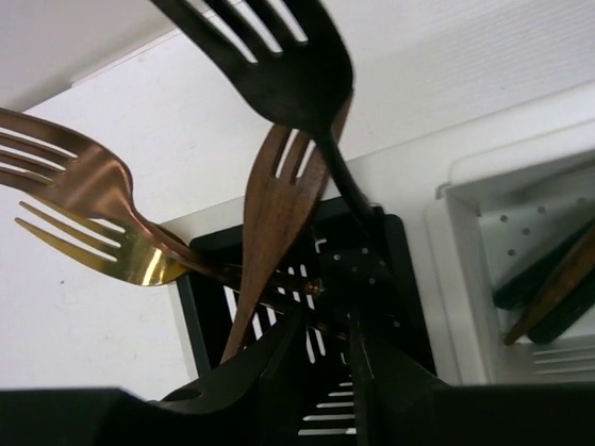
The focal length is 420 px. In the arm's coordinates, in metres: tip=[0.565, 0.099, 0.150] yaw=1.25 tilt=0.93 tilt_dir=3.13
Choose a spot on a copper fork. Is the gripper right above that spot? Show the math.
Copper fork: pixel (50, 162)
Where the gripper would land: (405, 289)
Offset right in the image ≈ -0.057 m
Offset up in the image ≈ 0.047 m
Image right, in the arm's axes = (cos(yaw), sin(yaw)) = (cos(1.25), sin(1.25)) = (0.315, 0.949)
Image up, in the arm's axes = (-sin(yaw), cos(yaw)) = (-0.949, 0.315)
Move = offset right × image right + offset up × image up = -0.057 × (0.315, 0.949) + 0.047 × (-0.949, 0.315) = (-0.063, -0.039) m
New position = tip + move = (0.565, 0.099) + (-0.063, -0.039) = (0.502, 0.060) m
Distance to move = √((-0.063)² + (-0.039)²) = 0.074 m
Lined up (within 0.02 m)? 0.074 ≥ 0.02, so no
